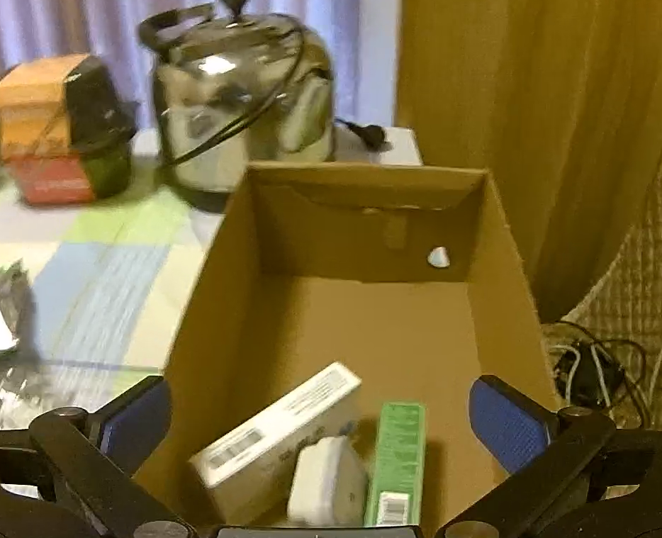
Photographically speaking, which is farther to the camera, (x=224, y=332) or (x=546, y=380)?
(x=224, y=332)

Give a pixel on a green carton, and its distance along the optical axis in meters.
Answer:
(395, 461), 0.312 meters

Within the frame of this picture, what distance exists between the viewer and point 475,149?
2.671ft

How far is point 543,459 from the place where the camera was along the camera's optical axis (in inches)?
2.95

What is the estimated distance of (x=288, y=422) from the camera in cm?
31.8

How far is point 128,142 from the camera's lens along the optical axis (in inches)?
24.26

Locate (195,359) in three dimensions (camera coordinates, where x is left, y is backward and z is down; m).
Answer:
(0.087, -0.328, 0.058)

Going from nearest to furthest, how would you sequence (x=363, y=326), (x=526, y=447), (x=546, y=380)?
(x=526, y=447)
(x=546, y=380)
(x=363, y=326)

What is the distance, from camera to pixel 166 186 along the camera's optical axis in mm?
660

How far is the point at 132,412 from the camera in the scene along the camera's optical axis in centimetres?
10.3

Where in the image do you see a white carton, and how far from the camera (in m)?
(274, 436), 0.309 m

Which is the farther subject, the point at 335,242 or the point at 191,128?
the point at 191,128

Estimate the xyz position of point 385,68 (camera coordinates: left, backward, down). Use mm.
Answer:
(-91, -825, -329)

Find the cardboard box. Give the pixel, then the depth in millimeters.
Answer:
[358,302], 504 millimeters

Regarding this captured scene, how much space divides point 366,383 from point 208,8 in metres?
0.49

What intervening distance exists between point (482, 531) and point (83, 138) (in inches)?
24.02

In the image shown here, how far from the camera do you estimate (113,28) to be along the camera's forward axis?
1.45 metres

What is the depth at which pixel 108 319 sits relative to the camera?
19.09 inches

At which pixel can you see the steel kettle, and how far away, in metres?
(245, 104), 0.533 metres

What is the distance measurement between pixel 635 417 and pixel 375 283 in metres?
0.54

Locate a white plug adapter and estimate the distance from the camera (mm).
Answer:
(324, 486), 292 mm

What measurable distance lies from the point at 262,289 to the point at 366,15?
89.7cm
